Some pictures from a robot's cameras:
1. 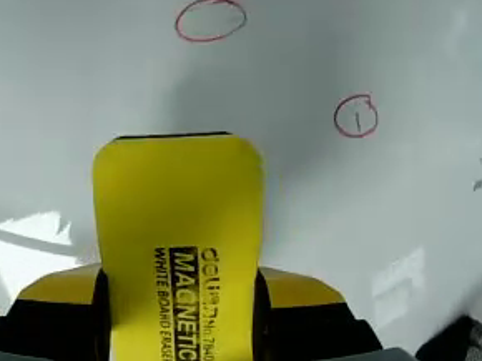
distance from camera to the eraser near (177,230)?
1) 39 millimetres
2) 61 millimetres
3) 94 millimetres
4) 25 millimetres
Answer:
3
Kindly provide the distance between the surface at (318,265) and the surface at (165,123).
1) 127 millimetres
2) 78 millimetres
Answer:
1
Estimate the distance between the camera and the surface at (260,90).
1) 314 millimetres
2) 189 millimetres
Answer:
2
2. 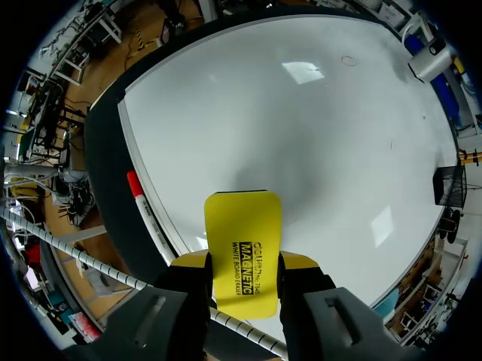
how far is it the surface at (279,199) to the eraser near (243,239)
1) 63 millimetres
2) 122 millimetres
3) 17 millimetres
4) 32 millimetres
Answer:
4
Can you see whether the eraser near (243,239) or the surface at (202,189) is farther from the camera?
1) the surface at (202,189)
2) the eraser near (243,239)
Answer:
1
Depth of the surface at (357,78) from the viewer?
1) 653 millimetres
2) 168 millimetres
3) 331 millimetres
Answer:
2
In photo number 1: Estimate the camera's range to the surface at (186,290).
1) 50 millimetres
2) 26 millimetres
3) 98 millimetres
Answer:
3
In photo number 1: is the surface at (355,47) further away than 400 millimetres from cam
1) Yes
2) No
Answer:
2
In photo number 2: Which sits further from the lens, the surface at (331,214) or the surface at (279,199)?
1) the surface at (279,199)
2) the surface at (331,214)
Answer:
2
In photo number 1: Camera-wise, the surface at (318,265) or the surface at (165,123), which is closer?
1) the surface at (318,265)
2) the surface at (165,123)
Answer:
2
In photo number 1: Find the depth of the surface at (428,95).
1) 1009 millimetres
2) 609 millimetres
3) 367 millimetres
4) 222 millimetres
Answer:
4
